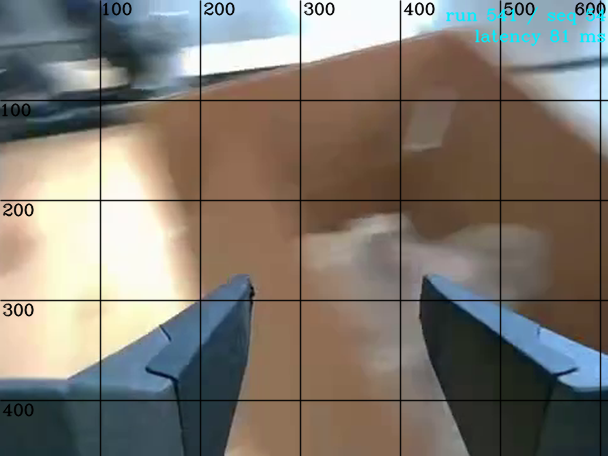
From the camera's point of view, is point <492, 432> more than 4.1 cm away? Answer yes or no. yes
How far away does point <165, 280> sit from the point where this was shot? ~47.1 cm
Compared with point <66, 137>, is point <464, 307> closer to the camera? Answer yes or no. yes
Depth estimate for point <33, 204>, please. ~52.4 cm
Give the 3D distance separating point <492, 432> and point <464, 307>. ~2.3 cm
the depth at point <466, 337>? ~8.1 cm
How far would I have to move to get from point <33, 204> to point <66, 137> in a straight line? ~11.8 cm
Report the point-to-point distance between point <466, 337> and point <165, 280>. ~43.6 cm
